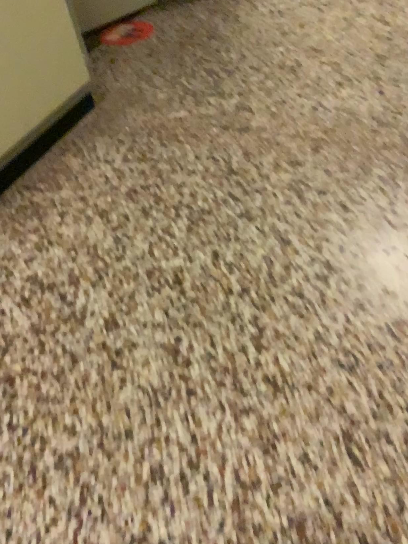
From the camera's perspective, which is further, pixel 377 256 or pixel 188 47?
pixel 188 47

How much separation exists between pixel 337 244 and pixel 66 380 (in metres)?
0.87

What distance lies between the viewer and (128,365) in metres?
1.40

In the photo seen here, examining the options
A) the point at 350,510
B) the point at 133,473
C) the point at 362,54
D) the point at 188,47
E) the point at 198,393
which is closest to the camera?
the point at 350,510

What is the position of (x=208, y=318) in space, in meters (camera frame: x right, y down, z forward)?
(0.01, 0.13, 1.47)

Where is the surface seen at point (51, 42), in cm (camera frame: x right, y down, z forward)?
(-56, -85, 195)

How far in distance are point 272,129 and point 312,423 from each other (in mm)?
1225

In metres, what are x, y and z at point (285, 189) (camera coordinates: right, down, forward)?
(0.27, -0.28, 1.80)

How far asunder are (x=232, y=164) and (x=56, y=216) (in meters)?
0.66

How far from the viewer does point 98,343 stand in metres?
1.46

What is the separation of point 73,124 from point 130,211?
26.7 inches

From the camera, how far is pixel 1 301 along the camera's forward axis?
1631 mm

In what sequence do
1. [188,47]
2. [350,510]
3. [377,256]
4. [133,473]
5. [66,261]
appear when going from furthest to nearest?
[188,47] → [66,261] → [377,256] → [133,473] → [350,510]

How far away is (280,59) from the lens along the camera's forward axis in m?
2.46

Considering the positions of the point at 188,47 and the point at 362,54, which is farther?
the point at 188,47

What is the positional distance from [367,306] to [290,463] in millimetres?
480

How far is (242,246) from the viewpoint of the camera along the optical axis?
5.40ft

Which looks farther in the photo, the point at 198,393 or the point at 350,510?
the point at 198,393

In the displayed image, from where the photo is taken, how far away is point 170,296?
1546mm

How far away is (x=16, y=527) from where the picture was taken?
3.78ft

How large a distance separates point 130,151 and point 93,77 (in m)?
0.72

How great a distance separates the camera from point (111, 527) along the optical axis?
44.2 inches

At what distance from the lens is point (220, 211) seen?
177cm
